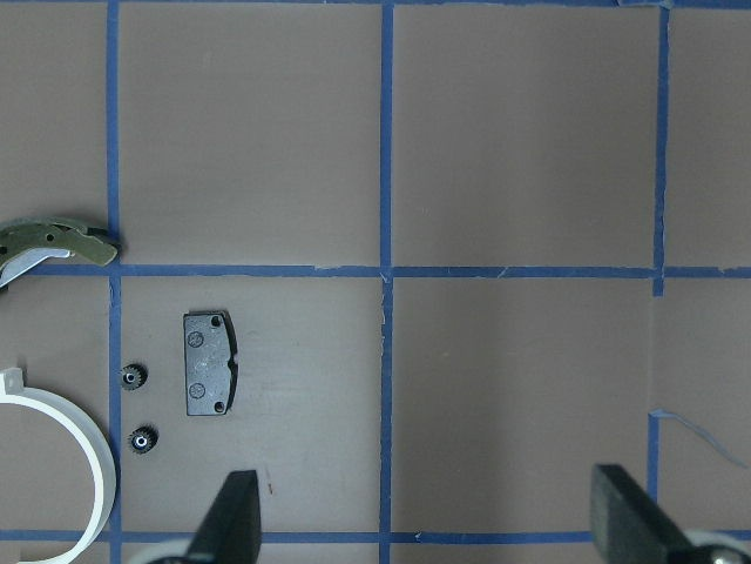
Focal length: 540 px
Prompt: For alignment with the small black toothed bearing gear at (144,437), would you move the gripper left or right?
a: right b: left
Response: b: left

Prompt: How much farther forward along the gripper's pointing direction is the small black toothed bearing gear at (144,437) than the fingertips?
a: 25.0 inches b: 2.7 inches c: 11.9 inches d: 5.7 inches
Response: c: 11.9 inches

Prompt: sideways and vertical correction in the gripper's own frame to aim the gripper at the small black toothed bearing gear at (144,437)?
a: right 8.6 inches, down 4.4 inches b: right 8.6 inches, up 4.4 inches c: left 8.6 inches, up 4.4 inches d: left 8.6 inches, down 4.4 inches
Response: d: left 8.6 inches, down 4.4 inches

